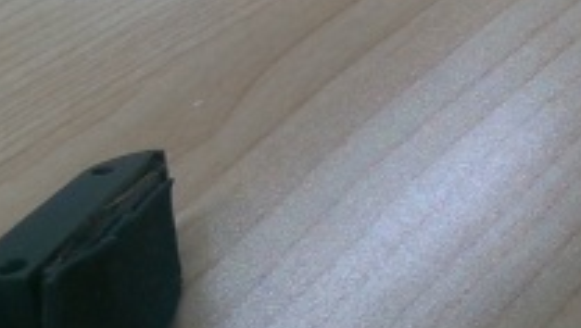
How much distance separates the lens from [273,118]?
4.60 inches

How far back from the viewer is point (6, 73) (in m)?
0.127

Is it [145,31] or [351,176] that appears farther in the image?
[145,31]

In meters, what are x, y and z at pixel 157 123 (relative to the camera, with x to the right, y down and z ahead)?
(-0.024, -0.007, 0.119)

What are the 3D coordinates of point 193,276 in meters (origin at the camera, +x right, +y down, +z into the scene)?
(-0.016, 0.019, 0.103)

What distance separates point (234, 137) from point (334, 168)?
20mm

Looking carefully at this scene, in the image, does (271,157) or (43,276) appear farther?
(271,157)

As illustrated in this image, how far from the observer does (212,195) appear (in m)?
0.110

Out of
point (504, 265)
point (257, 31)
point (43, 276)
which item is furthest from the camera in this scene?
point (257, 31)

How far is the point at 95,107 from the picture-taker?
0.122 metres

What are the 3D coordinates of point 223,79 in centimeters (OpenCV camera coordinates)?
(-1.2, -1.6, 12.2)

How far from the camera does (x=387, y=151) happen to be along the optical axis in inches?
4.36

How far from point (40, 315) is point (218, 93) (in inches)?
2.56

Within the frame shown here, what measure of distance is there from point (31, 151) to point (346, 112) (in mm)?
58

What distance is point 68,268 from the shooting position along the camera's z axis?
0.066 metres

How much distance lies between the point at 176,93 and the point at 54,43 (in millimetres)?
29

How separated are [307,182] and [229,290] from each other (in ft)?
0.077

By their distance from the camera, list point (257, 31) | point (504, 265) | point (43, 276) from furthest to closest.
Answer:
point (257, 31) > point (504, 265) > point (43, 276)

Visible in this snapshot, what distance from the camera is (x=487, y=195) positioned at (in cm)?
10.4

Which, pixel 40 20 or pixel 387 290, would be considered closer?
pixel 387 290

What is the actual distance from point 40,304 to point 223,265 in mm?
42

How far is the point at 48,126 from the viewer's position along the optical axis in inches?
4.75

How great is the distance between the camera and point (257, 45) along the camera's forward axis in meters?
0.125
